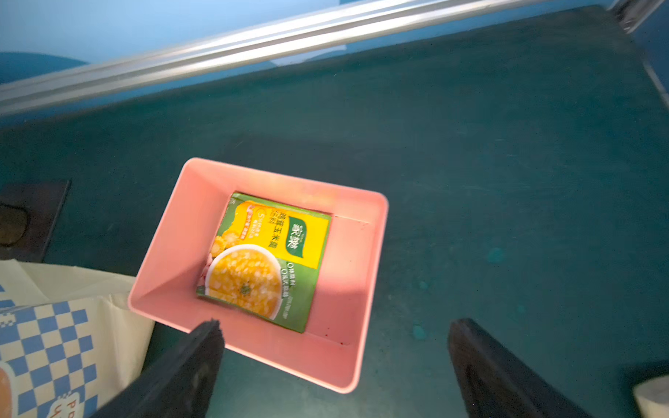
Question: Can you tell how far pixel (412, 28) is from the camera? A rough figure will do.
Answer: Maybe 0.35 m.

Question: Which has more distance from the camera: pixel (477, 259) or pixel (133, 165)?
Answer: It would be pixel (133, 165).

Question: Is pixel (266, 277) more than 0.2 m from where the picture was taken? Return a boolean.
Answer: true

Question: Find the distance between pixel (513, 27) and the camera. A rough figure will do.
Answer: That's 0.37 m.

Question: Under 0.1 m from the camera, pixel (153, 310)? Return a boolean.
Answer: false

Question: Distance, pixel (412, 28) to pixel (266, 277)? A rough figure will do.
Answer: I'd say 0.38 m.

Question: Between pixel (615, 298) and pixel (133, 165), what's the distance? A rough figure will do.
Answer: Estimated: 0.65 m.

